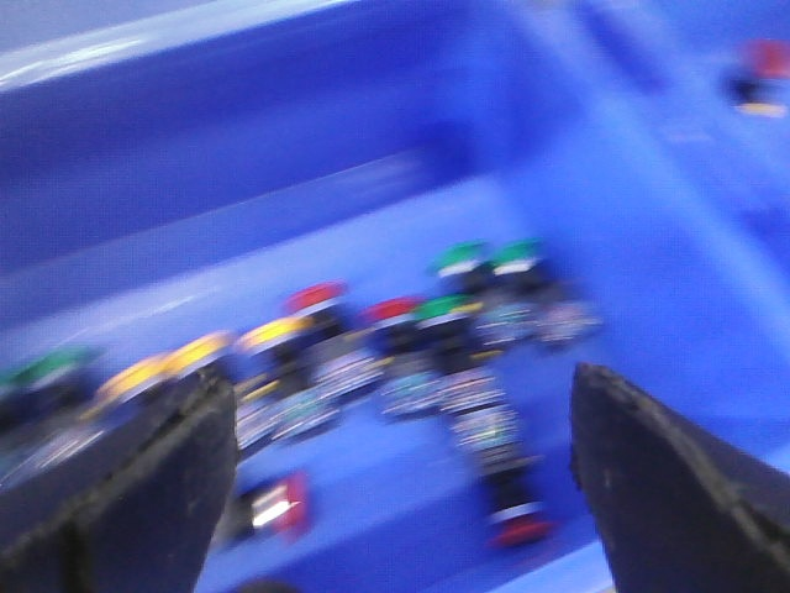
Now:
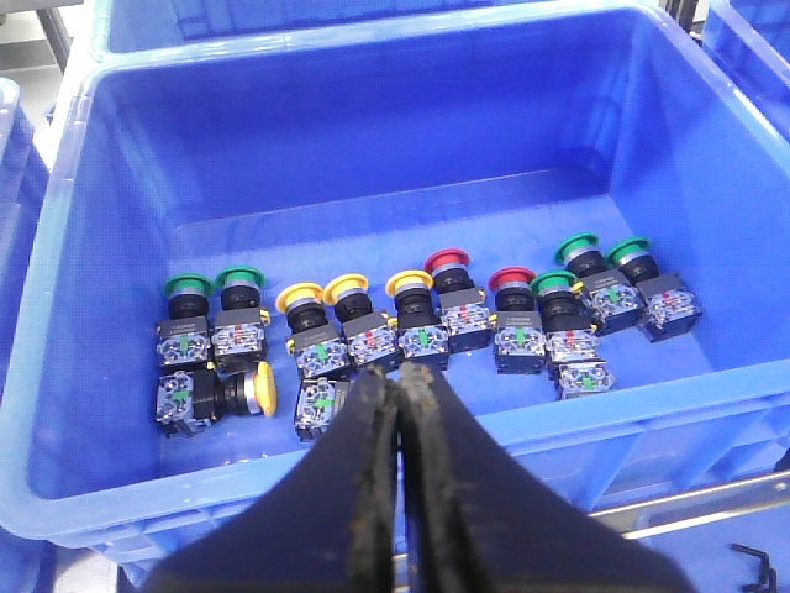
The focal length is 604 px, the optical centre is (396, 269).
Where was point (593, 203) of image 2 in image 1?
[472, 188]
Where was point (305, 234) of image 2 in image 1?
[136, 276]
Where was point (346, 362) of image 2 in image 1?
hidden
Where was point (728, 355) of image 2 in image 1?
[630, 370]
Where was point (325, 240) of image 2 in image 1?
[163, 281]
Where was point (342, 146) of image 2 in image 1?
[160, 168]
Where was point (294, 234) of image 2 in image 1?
[121, 278]
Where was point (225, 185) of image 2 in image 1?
[12, 237]
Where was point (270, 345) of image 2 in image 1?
hidden
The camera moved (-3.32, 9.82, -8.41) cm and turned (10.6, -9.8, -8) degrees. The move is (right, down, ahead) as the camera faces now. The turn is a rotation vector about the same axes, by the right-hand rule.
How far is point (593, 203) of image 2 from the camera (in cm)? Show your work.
Match in image 1: (472, 188)
Lens distortion: small
Without the rotation = (472, 188) rotated by (-10.6, 9.8, 8) degrees = (583, 318)
Parallax in y = 318 - 203 = 115 px
Pixels from centre = 318 - 269 = 49 px
Depth = (focal length · move down - pixels from centre · move ahead) / parallax = (604 · 9.82 - 49 · (-8.41)) / 115 = (5931.28 - (-412.09)) / 115 = 6343.37 / 115 = 55.2 cm
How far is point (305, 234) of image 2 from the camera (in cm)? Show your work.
Match in image 1: (136, 276)
Lens distortion: small
Without the rotation = (136, 276) rotated by (-10.6, 9.8, 8) degrees = (242, 358)
Parallax in y = 358 - 234 = 124 px
Pixels from centre = 358 - 269 = 89 px
Depth = (focal length · move down - pixels from centre · move ahead) / parallax = (604 · 9.82 - 89 · (-8.41)) / 124 = (5931.28 - (-748.49)) / 124 = 6679.77 / 124 = 53.9 cm
